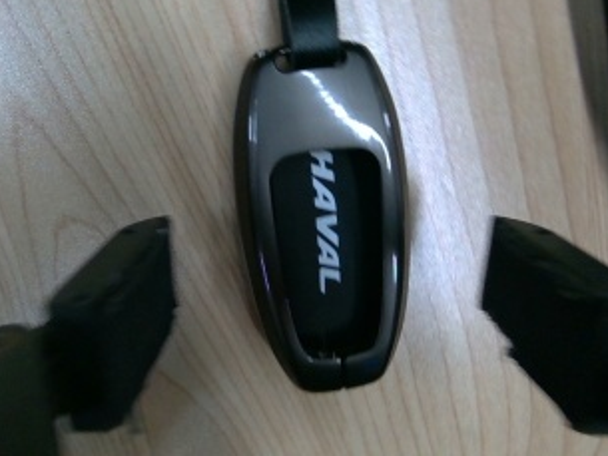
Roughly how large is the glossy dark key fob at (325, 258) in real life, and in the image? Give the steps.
Real size ≈ 8.1 cm
Edges: (312, 68), (335, 386)
Size in the image = √((335 - 312)² + (386 - 68)²) = 319 px
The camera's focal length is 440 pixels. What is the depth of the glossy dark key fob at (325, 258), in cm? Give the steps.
Distance from the camera = focal length · real size / size in the image = 440 · 8.1 / 319 = 11.2 cm
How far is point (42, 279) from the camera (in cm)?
11.7
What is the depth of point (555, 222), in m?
0.127
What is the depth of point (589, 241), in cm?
12.9
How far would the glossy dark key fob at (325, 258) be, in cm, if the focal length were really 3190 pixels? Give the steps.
Distance from the camera = focal length · real size / size in the image = 3190 · 8.1 / 319 = 81.0 cm
